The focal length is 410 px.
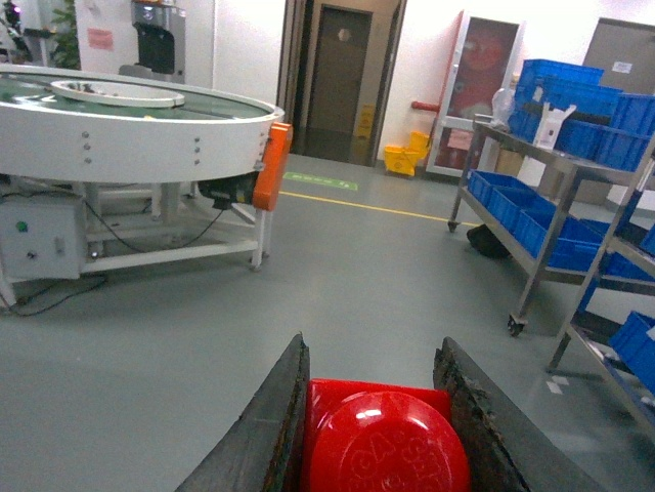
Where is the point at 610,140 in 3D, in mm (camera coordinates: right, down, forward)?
(1374, -570, 2027)

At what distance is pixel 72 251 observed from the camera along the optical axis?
1640mm

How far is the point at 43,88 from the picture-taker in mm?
1990

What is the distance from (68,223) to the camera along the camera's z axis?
1590 mm

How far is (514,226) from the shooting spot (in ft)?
7.921

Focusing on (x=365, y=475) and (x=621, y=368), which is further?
(x=621, y=368)

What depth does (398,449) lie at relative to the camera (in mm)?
67

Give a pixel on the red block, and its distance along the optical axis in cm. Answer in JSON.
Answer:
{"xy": [380, 436], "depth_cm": 6.8}

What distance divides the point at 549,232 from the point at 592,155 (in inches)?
23.73

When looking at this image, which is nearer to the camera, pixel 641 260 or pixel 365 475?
pixel 365 475

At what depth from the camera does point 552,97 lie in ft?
7.892

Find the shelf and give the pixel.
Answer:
(558, 196)

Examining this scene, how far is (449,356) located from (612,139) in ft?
7.987

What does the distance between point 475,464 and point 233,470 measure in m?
0.038

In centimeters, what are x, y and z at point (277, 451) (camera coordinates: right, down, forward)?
(-0.9, 3.0, 6.3)

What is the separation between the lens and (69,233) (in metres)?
1.606

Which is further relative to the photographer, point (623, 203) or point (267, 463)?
point (623, 203)

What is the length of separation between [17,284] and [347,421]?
2.311 m

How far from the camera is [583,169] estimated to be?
5.883 feet
